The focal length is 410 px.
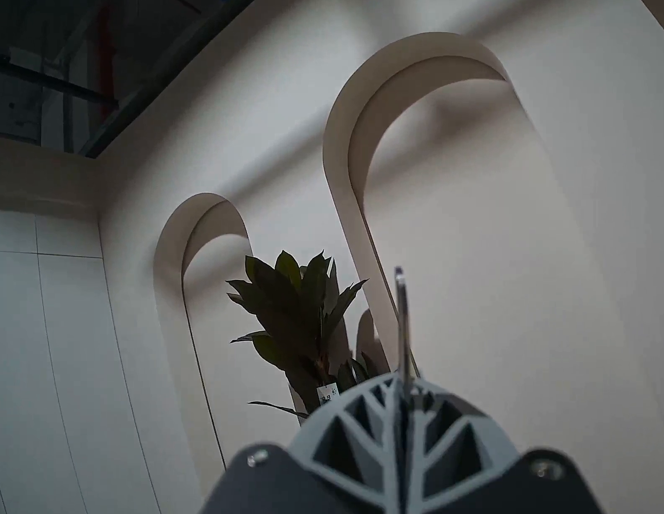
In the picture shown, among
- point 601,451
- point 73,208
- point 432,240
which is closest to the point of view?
point 601,451

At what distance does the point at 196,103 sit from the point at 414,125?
1.273 metres

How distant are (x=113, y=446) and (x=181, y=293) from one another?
93.2cm

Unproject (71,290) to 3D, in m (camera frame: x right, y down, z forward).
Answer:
(-1.542, 0.191, 2.431)

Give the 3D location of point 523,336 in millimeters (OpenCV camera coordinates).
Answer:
(673, 286, 1360)

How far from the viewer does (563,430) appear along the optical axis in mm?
1246

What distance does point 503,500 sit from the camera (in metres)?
0.058

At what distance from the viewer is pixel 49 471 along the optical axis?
1914mm

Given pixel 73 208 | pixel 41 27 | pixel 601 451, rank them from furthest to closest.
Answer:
pixel 41 27 > pixel 73 208 > pixel 601 451

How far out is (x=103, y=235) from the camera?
108.10 inches

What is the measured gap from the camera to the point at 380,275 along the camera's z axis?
1706 millimetres

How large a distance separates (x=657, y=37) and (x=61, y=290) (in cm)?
302.9

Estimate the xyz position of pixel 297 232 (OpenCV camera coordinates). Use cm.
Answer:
(-15.4, -10.4, 176.5)

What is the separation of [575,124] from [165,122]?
7.211 ft

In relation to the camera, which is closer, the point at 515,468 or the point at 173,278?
the point at 515,468

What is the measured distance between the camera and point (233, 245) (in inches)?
90.34

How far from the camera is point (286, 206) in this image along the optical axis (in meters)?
1.813

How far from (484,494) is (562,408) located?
1.495m

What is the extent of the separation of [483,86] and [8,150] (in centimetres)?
273.7

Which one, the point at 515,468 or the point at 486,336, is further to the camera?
the point at 486,336

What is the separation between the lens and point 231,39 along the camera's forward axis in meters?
2.177

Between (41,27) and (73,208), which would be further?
(41,27)

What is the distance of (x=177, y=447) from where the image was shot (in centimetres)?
216.1
